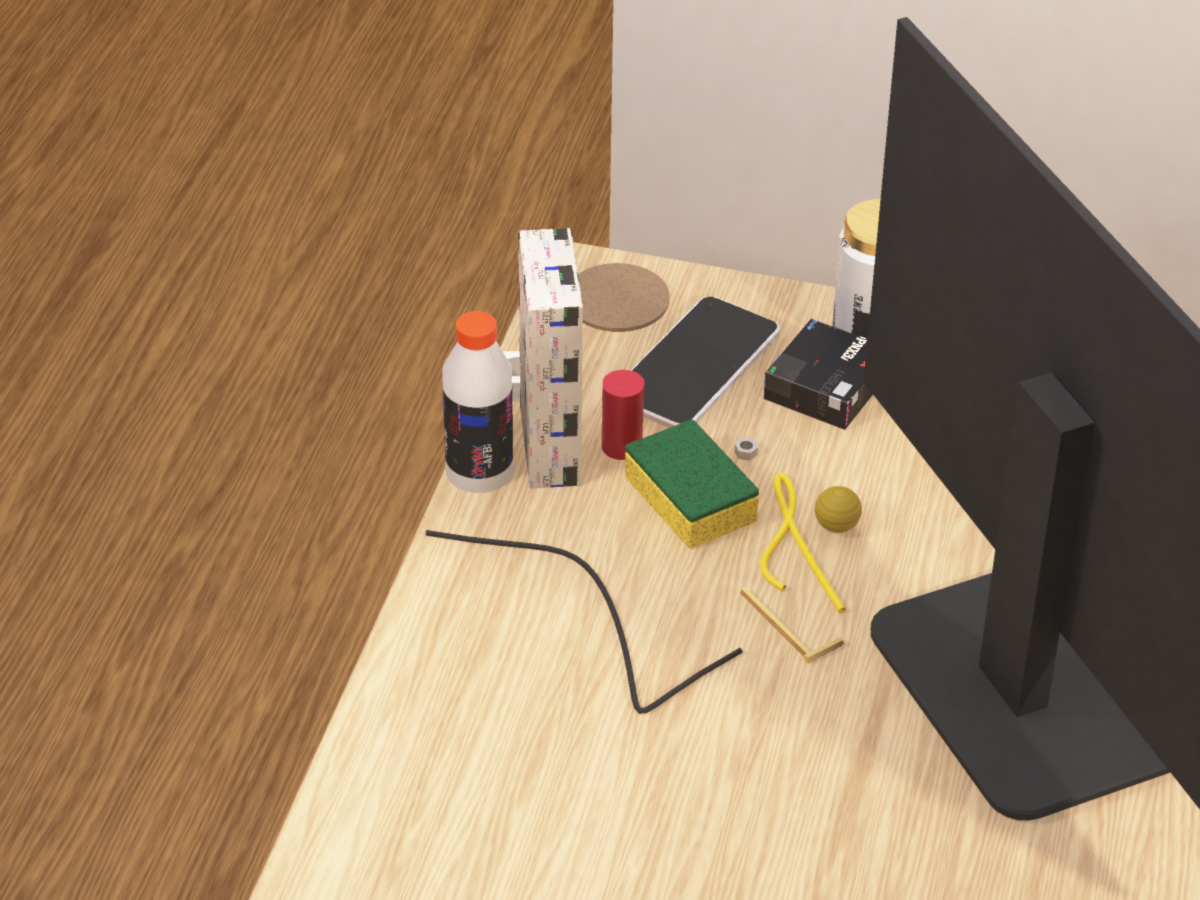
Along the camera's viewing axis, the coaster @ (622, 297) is 242 centimeters out.
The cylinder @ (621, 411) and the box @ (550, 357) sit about 10 centimeters from each other.
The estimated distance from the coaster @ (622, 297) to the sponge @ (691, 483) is 27 centimeters.
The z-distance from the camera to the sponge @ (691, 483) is 220 centimeters.
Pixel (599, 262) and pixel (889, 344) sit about 38 centimeters from each other.
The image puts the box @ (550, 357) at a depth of 216 centimeters.
